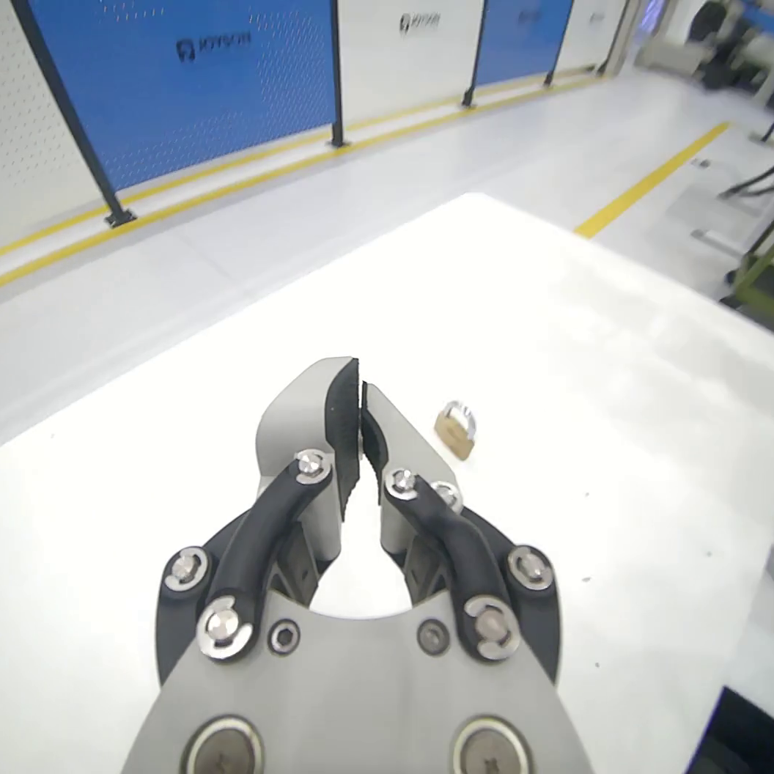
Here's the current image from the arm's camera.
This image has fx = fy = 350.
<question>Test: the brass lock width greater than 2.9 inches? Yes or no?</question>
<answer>No.</answer>
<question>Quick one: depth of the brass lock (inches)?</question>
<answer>13.1 inches.</answer>
